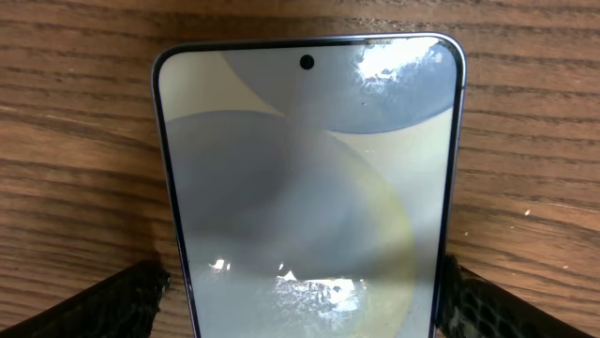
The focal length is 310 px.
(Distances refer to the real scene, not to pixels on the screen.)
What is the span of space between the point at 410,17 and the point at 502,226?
0.068 m

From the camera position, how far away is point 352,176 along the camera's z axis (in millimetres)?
83

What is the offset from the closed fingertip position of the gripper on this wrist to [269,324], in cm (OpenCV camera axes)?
(-0.9, 1.5, 0.1)

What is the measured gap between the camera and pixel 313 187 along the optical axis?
0.084 m

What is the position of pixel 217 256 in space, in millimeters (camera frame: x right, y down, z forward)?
(-25, 26, 90)

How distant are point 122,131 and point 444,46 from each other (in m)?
0.088

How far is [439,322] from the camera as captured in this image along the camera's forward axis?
9.7cm

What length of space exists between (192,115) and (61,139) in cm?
3.9

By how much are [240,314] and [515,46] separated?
109 mm

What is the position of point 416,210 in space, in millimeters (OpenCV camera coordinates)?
(33, 12, 86)

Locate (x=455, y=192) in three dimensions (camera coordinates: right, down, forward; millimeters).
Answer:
(46, 7, 90)

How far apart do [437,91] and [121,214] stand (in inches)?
3.77

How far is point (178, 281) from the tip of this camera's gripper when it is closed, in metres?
0.039

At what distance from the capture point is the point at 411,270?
91mm

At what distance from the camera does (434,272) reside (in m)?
0.092

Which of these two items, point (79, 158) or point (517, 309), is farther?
point (79, 158)

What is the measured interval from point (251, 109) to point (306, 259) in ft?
0.149

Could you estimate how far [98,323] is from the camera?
0.071m

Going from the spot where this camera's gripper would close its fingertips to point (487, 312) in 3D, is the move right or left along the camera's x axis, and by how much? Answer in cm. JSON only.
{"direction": "right", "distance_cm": 4.5}

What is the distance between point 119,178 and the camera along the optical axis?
0.087 m

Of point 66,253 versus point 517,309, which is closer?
point 517,309

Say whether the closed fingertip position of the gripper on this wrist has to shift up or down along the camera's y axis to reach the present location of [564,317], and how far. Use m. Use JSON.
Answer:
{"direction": "down", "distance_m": 0.018}

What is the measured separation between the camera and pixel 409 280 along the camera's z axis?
0.092 metres

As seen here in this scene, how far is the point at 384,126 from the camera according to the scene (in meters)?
0.080

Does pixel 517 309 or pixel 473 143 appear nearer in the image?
pixel 517 309
